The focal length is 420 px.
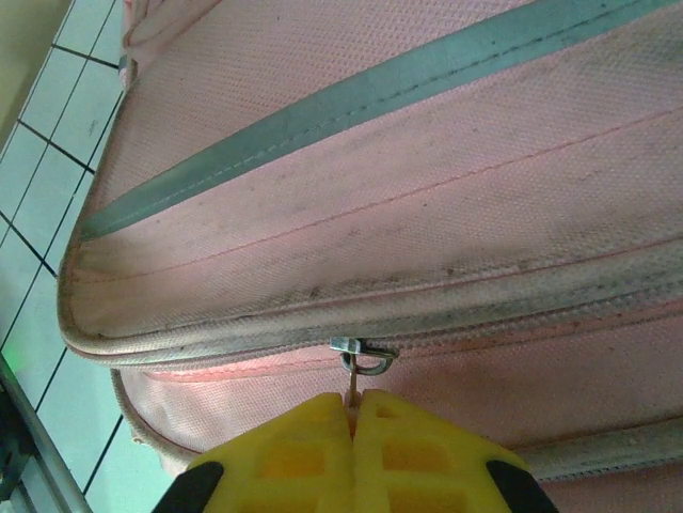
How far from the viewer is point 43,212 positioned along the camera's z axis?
42.6cm

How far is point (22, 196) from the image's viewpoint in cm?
45.8

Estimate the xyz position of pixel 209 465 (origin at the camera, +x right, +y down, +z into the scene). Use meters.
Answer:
(-0.020, 0.031, 0.063)

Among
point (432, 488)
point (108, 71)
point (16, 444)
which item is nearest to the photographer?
point (432, 488)

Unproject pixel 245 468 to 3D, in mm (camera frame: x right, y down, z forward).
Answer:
(-14, 31, 63)

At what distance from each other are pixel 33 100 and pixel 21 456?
40.0 centimetres

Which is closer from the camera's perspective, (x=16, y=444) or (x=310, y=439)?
(x=310, y=439)

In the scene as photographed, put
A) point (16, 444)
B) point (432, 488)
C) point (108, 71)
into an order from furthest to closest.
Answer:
point (108, 71) > point (16, 444) > point (432, 488)

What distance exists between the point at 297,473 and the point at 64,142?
0.48 meters

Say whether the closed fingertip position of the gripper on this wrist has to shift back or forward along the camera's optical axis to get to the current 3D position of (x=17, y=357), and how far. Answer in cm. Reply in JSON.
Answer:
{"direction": "forward", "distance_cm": 29.6}

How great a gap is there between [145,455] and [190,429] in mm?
182

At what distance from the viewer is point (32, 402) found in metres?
0.36

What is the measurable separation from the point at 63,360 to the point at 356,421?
0.36 meters

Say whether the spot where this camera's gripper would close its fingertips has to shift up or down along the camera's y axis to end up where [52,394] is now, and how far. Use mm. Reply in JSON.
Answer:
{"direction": "down", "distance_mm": 77}

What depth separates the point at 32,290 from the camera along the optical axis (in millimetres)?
402

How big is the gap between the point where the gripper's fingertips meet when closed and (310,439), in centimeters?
2.4

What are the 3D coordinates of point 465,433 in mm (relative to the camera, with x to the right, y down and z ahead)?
(21, 29, 71)

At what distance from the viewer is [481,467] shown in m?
0.06

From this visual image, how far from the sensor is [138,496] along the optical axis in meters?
0.27

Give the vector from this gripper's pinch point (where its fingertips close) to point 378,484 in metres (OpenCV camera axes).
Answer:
(0.003, -0.004, -0.035)

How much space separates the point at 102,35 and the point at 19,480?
430mm

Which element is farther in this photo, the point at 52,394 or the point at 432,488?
the point at 52,394

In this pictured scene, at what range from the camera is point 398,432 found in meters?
0.07

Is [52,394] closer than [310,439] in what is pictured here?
No

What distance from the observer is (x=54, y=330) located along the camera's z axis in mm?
366

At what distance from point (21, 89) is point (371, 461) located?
679 mm

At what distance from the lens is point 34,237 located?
42.3 cm
